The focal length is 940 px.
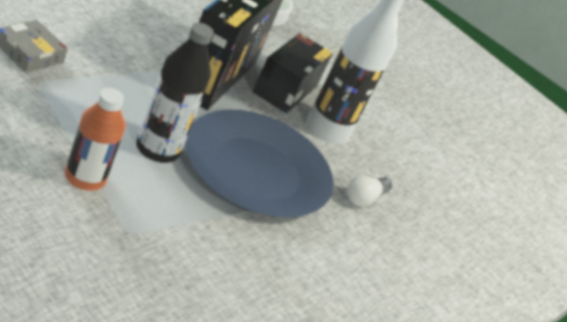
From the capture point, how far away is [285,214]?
1.303 m

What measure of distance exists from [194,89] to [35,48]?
0.922 feet

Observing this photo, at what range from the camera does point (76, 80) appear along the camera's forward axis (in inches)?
54.62

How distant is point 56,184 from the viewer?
47.66 inches

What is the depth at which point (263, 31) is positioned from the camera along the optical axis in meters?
1.516

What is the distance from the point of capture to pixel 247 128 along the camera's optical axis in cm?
143.6

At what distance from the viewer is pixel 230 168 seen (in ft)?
4.460

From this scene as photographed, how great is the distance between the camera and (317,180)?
1.397 meters

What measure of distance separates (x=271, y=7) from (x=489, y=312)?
1.855 feet

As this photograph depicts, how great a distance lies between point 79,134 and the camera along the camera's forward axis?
3.877 feet

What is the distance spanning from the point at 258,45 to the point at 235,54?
0.138 metres

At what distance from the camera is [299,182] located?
1393 millimetres

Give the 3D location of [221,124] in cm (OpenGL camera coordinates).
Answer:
(-9.4, 5.5, -141.4)

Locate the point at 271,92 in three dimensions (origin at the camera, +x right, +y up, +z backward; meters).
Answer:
(-0.019, 0.111, -1.516)

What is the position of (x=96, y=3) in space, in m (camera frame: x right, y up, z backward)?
(-0.317, 0.266, -1.565)

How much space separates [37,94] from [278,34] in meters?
0.528
